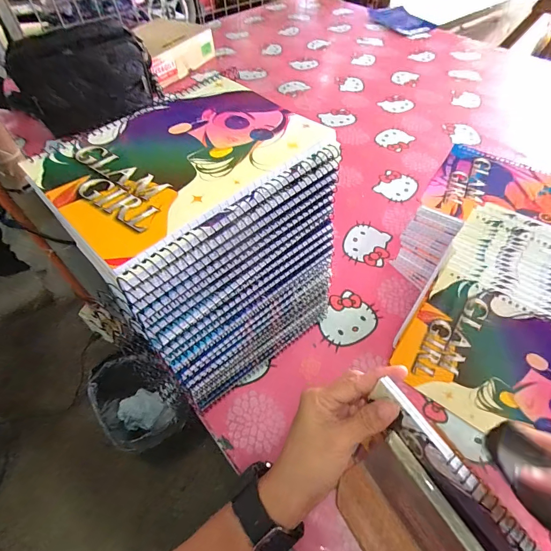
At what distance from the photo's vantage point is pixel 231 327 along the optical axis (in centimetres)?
31.9

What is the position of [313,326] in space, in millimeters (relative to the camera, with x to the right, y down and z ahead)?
(50, 68, 456)

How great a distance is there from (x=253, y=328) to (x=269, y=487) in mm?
140

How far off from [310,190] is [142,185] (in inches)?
5.04

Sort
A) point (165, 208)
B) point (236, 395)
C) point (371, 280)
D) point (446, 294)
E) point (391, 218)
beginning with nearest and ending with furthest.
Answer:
point (165, 208) → point (446, 294) → point (236, 395) → point (371, 280) → point (391, 218)

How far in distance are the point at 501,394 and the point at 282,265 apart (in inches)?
10.65

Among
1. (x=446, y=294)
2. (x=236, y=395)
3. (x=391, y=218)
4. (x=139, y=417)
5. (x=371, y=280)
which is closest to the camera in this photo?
(x=446, y=294)

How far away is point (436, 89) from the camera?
0.84 meters

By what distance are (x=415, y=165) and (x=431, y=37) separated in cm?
68.9

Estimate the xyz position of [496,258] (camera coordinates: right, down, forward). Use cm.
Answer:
(23.1, -1.8, 35.8)

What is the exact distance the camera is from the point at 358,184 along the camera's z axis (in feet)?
2.06

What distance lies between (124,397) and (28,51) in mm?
872

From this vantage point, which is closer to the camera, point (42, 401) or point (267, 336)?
point (267, 336)

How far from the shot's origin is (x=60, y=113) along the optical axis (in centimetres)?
69.7

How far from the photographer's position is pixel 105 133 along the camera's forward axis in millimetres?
282

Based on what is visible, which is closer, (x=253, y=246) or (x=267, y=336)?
(x=253, y=246)

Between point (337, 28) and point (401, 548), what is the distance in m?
1.36

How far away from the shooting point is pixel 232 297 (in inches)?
11.45

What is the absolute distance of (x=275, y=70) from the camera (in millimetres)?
948

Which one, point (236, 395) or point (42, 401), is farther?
point (42, 401)

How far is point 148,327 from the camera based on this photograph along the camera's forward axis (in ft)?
0.79

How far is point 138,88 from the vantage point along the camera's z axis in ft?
2.53

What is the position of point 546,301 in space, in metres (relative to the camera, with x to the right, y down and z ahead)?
(0.260, 0.025, 0.328)
